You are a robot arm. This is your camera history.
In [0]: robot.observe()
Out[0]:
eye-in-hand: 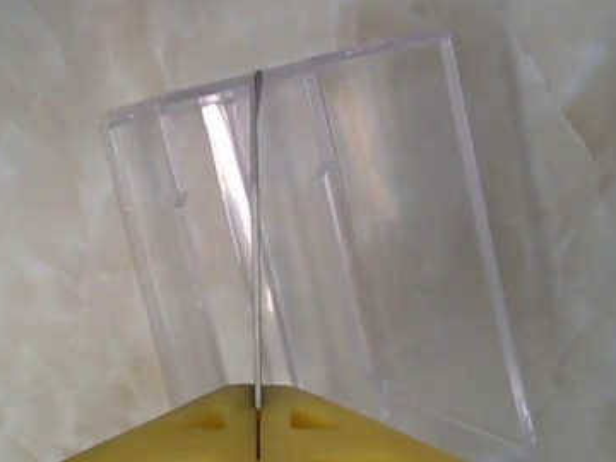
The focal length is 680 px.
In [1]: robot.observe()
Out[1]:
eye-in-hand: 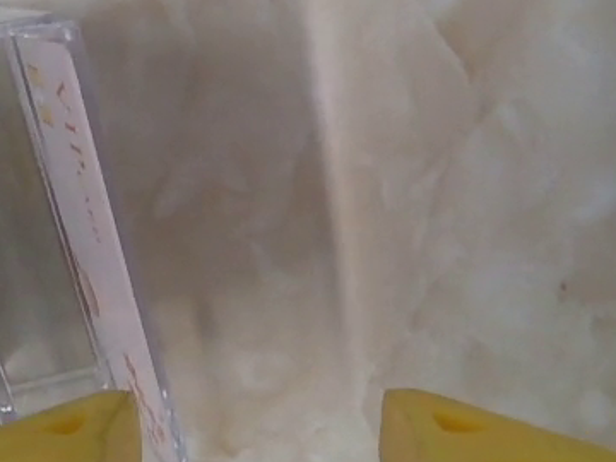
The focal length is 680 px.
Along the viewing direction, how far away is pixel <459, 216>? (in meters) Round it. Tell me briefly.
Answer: Looking through the camera, pixel <459, 216> is about 0.21 m away.
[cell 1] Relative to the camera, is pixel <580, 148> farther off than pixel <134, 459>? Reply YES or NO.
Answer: YES
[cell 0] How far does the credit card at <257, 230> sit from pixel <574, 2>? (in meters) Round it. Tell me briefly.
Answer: As the crow flies, pixel <574, 2> to the credit card at <257, 230> is 0.13 m.
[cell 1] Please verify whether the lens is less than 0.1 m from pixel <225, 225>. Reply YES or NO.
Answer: NO
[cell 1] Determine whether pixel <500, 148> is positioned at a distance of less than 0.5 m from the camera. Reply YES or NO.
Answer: YES
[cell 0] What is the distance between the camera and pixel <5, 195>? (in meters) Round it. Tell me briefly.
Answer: From the lens, pixel <5, 195> is about 0.19 m away.
